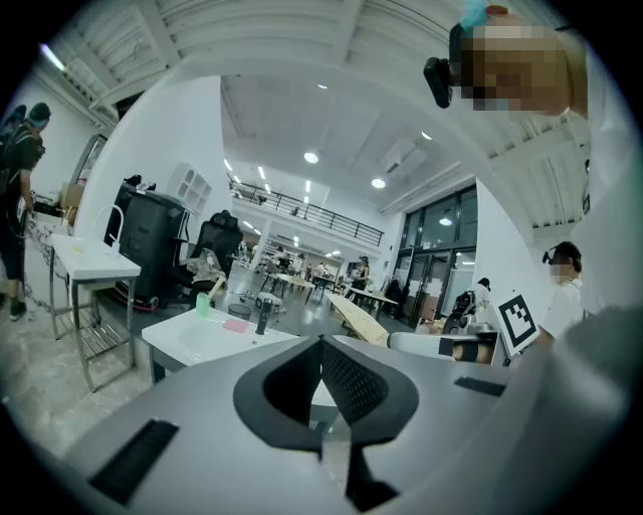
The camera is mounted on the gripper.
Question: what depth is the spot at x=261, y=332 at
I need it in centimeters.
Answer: 67.8 cm or so.

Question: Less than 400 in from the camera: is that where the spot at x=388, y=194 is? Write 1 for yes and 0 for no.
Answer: 1

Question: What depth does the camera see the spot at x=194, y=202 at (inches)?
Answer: 97.4 in or so.

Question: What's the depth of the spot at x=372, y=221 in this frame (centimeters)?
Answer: About 703.0 cm.

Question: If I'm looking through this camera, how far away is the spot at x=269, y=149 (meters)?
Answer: 5.640 m or so.

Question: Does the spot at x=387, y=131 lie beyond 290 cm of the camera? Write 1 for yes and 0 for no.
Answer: 1

